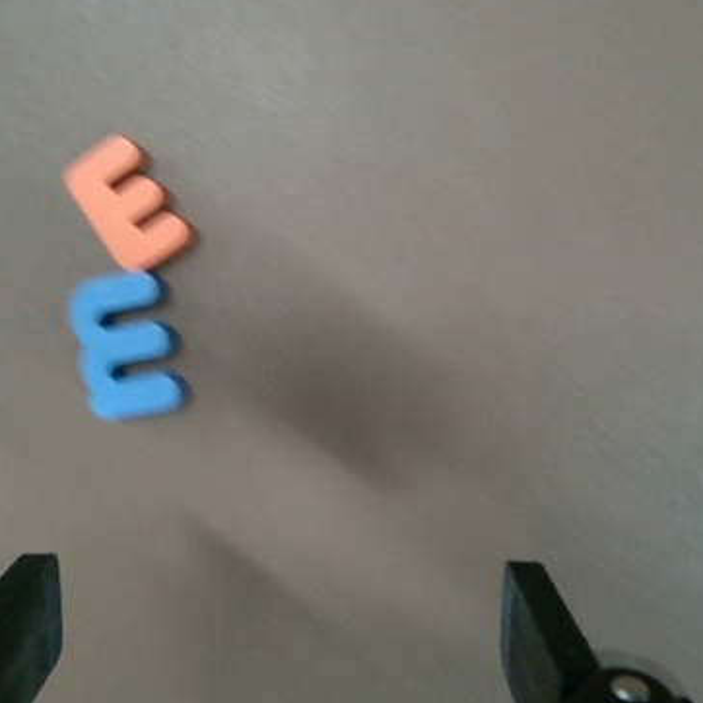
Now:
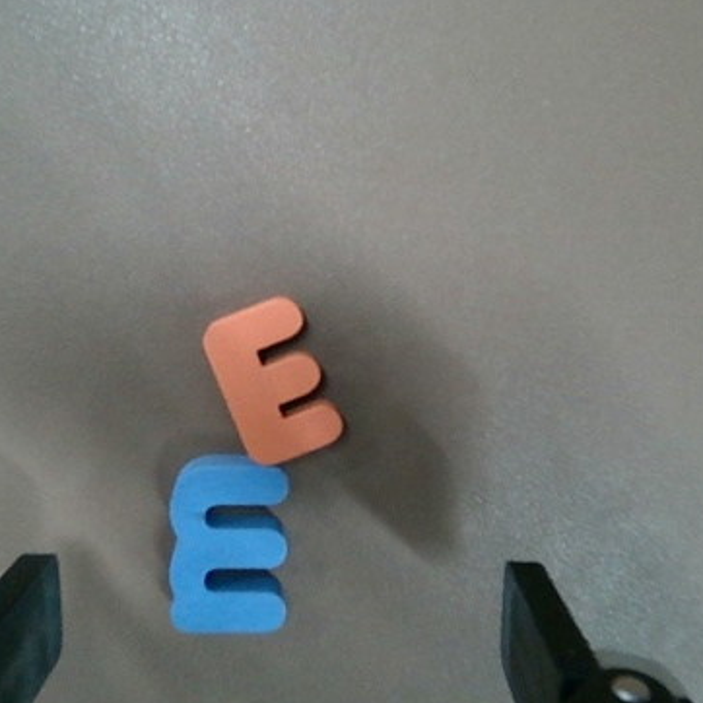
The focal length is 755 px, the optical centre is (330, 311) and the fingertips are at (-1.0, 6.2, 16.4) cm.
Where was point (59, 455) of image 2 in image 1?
out of view
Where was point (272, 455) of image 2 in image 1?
[136, 262]
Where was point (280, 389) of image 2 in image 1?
[133, 209]
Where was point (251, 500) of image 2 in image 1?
[132, 303]
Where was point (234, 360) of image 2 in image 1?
[90, 191]
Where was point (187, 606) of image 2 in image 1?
[99, 396]
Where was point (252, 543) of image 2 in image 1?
[141, 339]
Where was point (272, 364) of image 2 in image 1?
[123, 190]
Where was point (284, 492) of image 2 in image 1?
[157, 294]
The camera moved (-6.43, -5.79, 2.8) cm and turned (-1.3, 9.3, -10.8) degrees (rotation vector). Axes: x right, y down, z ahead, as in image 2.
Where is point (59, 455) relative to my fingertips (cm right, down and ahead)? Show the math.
Same point in image 1: out of view, so can't triangulate
Depth by eye ~ 15.8 cm
Right of the camera = (x - centre x) * depth / focal length = (59 - 330) * 15.8 / 755 = -5.7 cm
Down from the camera = (y - centre y) * depth / focal length = (455 - 311) * 15.8 / 755 = 3.0 cm
From the fingertips = (right, down, depth) - fingertips = (-5.7, 3.0, 15.8) - (-1.0, 6.2, 16.4) = (-4.7, -3.2, -0.6) cm
Between the fingers? no
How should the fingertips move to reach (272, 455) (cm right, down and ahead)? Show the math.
Same point in image 1: (136, 262)
Lens distortion: small
With the camera's turn undone = (136, 262) rotated by (1.3, -9.3, 10.8) degrees = (14, 192)
Disparity in y = 192 - 455 = -263 px
Pixels from centre = 192 - 311 = -119 px
Depth = (focal length * move down - pixels from centre * move ahead) / disparity = (755 * (-5.79) - (-119) * 2.8) / (-263) = (-4371.45 - (-333.2)) / (-263) = -4038.25 / (-263) = 15.4 cm
Right of the camera = (x - centre x) * depth / focal length = (272 - 330) * 15.4 / 755 = -1.2 cm
Down from the camera = (y - centre y) * depth / focal length = (455 - 311) * 15.4 / 755 = 2.9 cm
From the fingertips = (right, down, depth) - fingertips = (-1.2, 2.9, 15.4) - (-1.0, 6.2, 16.4) = (-0.2, -3.3, -1.0) cm
Between the fingers? no
